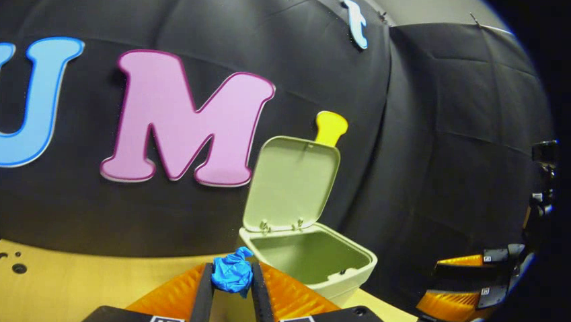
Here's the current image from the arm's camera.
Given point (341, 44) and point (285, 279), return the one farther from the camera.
point (341, 44)
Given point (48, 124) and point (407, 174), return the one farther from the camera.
point (407, 174)
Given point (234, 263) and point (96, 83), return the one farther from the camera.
point (96, 83)
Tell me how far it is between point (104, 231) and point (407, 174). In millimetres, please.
1093
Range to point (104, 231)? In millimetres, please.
331
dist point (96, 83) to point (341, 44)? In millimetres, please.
734
